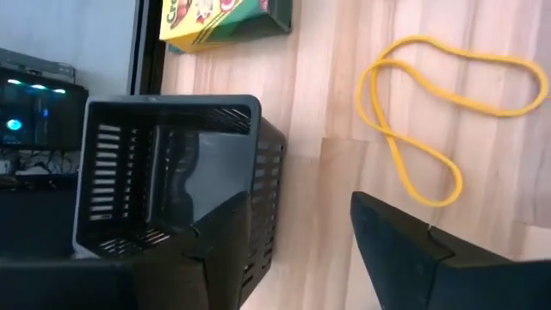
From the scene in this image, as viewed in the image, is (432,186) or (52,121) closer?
(432,186)

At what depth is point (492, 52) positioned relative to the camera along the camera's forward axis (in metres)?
0.126

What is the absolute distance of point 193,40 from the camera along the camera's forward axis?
0.205 metres

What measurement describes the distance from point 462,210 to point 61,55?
2.942 m

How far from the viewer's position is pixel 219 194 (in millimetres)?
209

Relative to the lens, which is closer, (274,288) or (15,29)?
(274,288)

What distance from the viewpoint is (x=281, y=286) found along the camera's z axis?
179 mm

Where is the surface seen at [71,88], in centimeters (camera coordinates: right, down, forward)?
(-140.6, -47.4, 188.0)

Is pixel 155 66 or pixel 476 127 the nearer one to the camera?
pixel 476 127

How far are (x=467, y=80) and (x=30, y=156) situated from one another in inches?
96.46

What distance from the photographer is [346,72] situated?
16.3 centimetres

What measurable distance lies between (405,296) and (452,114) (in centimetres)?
9.9

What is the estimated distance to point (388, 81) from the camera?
0.150 m

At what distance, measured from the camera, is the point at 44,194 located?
1.669 m

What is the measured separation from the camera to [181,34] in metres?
0.199

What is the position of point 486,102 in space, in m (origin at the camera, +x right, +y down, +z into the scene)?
(0.096, -0.025, 0.127)

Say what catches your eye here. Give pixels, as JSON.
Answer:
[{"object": "yellow rubber band", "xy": [436, 89]}]

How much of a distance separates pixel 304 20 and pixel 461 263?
167 mm
